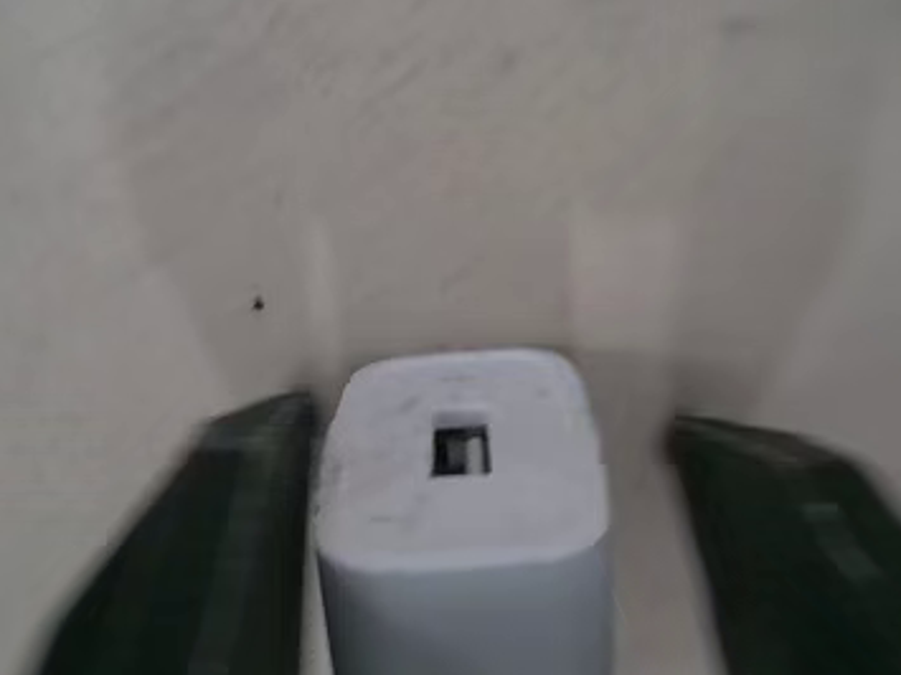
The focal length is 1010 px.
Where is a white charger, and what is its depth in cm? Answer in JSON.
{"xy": [463, 475], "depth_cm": 8.6}
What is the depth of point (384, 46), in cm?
9.2
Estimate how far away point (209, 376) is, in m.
0.11
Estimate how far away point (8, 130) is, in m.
0.10
